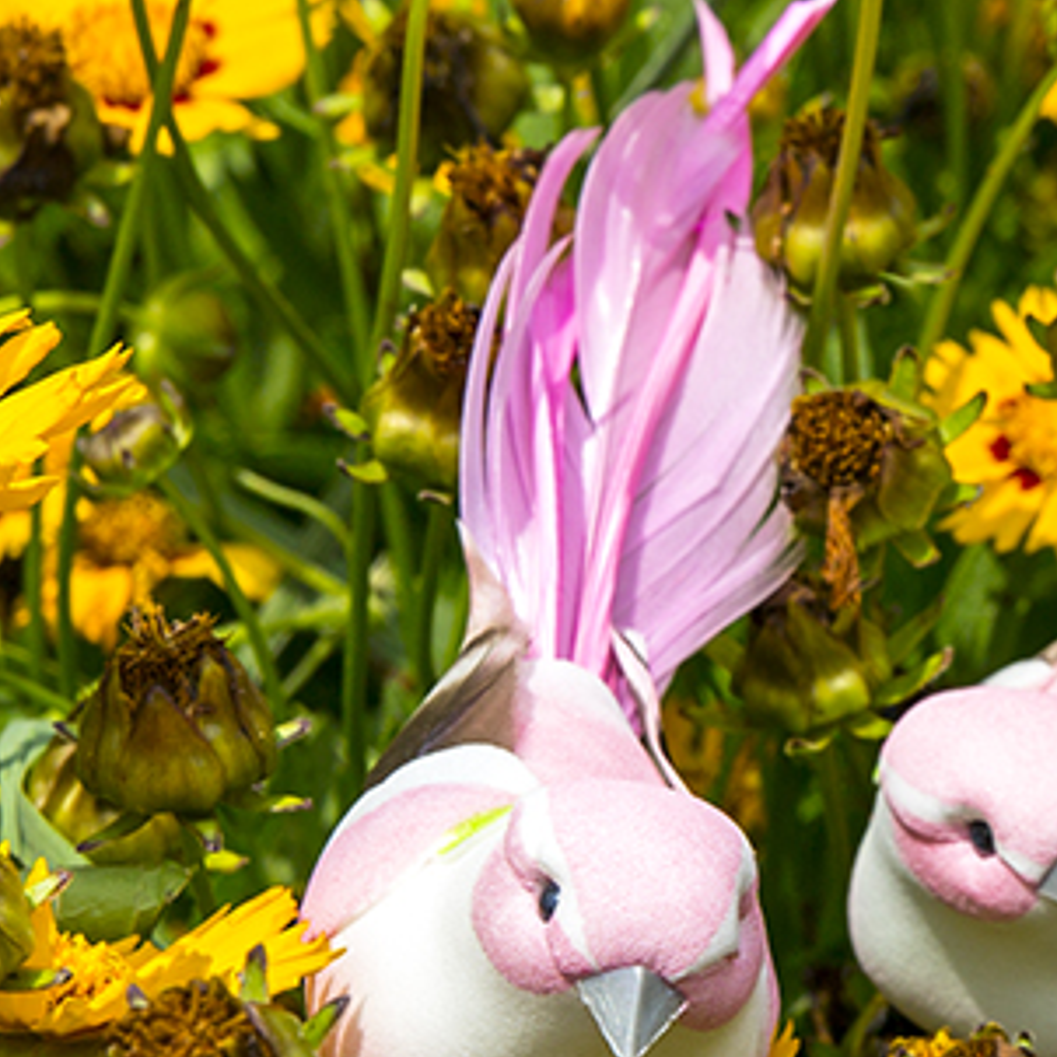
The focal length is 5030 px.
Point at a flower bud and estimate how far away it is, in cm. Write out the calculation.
Location: (173, 719)
Edges: (152, 600), (187, 817)
Size in pixels = √((187 − 152)² + (817 − 600)²) = 220 px
Physical size ≈ 2.1 cm
Distance = focal length × physical size ÷ size in pixels = 5030 × 2.1 ÷ 220 = 48.0 cm
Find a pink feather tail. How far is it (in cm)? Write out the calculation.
Location: (642, 386)
Edges: (586, 666), (705, 8)
Size in pixels = √((705 − 586)² + (666 − 8)²) = 669 px
Physical size ≈ 6.8 cm
Distance = focal length × physical size ÷ size in pixels = 5030 × 6.8 ÷ 669 = 51.1 cm
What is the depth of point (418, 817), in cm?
46.5
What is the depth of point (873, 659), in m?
0.504
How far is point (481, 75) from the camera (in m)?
0.584
